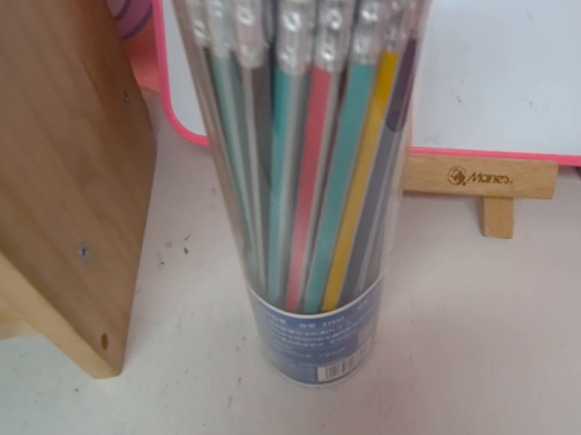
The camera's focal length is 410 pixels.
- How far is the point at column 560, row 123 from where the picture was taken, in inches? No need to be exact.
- In camera coordinates, the point at column 560, row 123 has a depth of 9 inches.
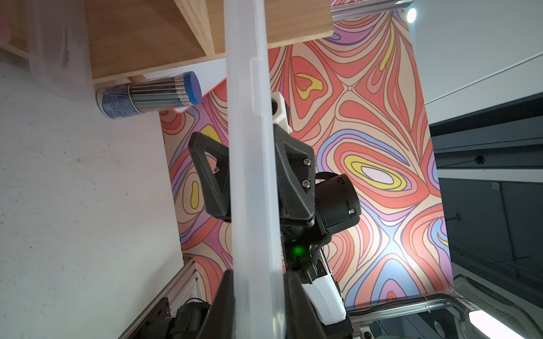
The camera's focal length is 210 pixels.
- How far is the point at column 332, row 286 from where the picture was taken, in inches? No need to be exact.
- In camera coordinates, the point at column 332, row 286 has a depth of 12 inches.
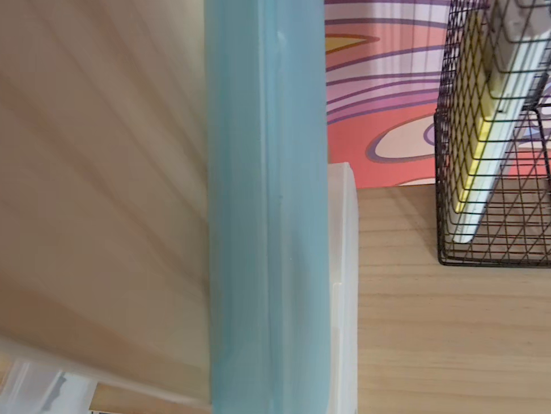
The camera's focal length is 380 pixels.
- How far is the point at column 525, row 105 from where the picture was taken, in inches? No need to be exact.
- In camera coordinates, the point at column 525, row 105 has a depth of 7 inches.
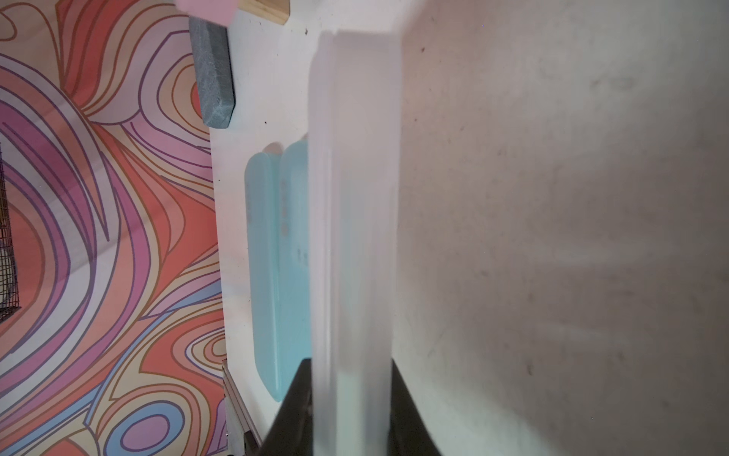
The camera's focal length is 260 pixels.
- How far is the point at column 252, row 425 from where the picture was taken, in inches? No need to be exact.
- In camera coordinates, the point at column 252, row 425 has a depth of 15 inches.
